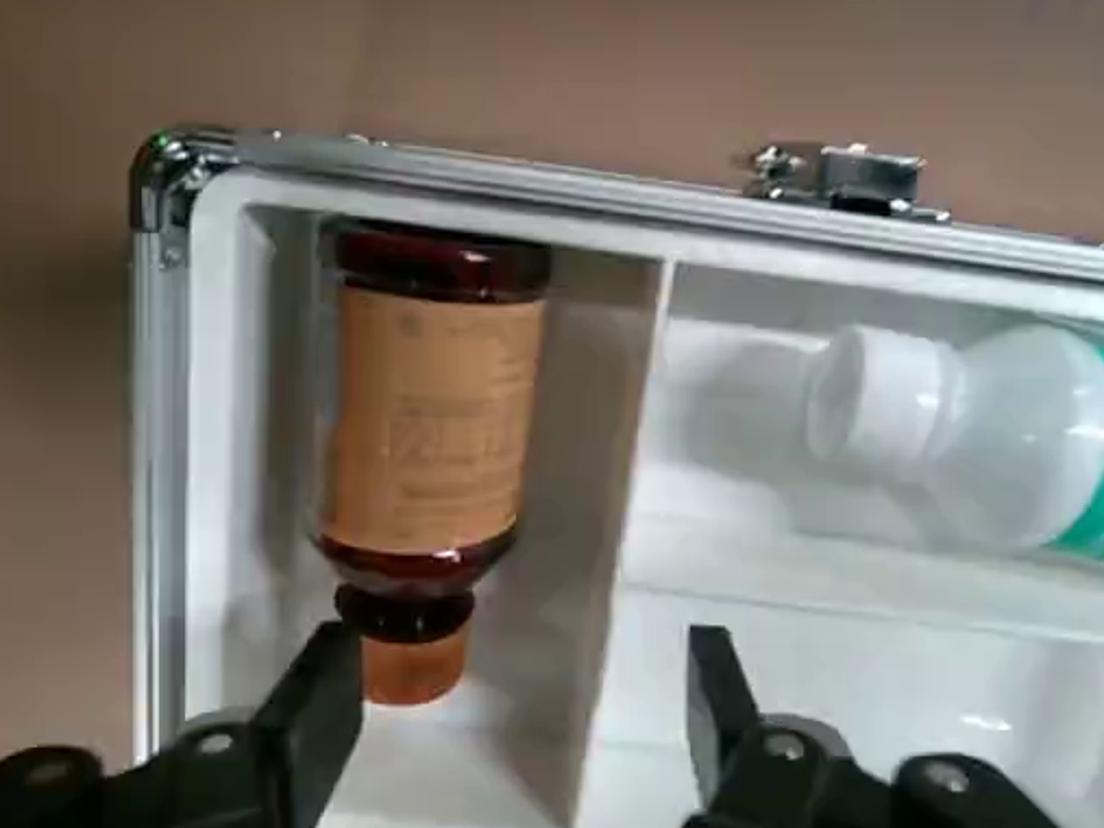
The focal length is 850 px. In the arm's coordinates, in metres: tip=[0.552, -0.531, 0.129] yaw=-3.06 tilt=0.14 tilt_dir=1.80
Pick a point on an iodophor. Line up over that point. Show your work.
Iodophor: pixel (430, 423)
Spot straight below the gripper: (536, 545)
Gap right in the picture ~ -0.017 m
Gap up in the picture ~ 0.042 m
Picture right, in the arm's axes = (cos(yaw), sin(yaw)) = (cos(-3.06), sin(-3.06)) = (-0.997, -0.082)
Picture up, in the arm's axes = (-sin(yaw), cos(yaw)) = (0.082, -0.997)
Move = gap right * picture right + gap up * picture up = -0.017 * (-0.997, -0.082) + 0.042 * (0.082, -0.997) = (0.020, -0.040) m
Goal = tip + move = (0.552, -0.531) + (0.020, -0.040) = (0.572, -0.571) m
Length of the move = sqrt(0.020**2 + (-0.040)**2) = 0.045 m
Already lined up (within 0.02 m)? 0.045 >= 0.02, so no
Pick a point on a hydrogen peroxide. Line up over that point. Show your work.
Hydrogen peroxide: pixel (1061, 456)
Spot straight below the gripper: (536, 545)
Gap right in the picture ~ 0.098 m
Gap up in the picture ~ 0.036 m
Picture right, in the arm's axes = (cos(yaw), sin(yaw)) = (cos(-3.06), sin(-3.06)) = (-0.997, -0.082)
Picture up, in the arm's axes = (-sin(yaw), cos(yaw)) = (0.082, -0.997)
Move = gap right * picture right + gap up * picture up = 0.098 * (-0.997, -0.082) + 0.036 * (0.082, -0.997) = (-0.095, -0.044) m
Goal = tip + move = (0.552, -0.531) + (-0.095, -0.044) = (0.457, -0.575) m
Length of the move = sqrt((-0.095)**2 + (-0.044)**2) = 0.105 m
Already lined up (within 0.02 m)? 0.105 >= 0.02, so no
